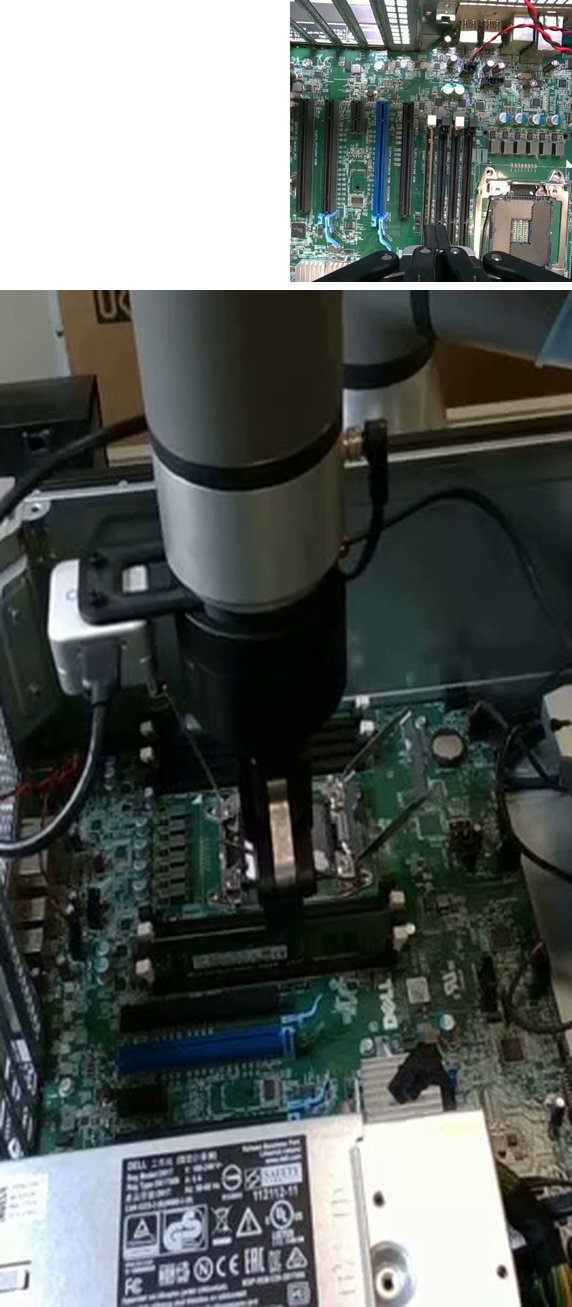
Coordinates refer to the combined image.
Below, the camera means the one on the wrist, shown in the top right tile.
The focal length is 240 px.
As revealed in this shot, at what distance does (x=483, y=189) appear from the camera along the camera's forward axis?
0.20 meters

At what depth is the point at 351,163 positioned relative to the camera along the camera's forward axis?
18.9 cm

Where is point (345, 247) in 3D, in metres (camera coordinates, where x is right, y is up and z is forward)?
(-0.071, -0.089, 0.189)

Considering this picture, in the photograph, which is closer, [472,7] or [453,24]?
[472,7]

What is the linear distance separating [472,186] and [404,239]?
7.1cm

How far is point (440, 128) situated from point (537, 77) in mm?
91

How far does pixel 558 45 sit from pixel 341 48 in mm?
158

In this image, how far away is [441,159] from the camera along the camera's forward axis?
19.2 cm

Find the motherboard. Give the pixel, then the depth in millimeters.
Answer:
(365, 236), 190 millimeters

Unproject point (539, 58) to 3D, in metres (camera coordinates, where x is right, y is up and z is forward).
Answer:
(0.084, 0.064, 0.187)

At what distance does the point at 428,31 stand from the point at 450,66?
0.03 m

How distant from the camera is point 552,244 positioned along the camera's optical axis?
0.652 feet

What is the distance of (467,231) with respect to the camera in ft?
0.64

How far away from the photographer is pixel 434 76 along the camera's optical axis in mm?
193

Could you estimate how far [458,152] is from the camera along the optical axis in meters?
0.19

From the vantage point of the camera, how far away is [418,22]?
14.7 centimetres

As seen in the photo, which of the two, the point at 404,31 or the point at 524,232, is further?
the point at 524,232
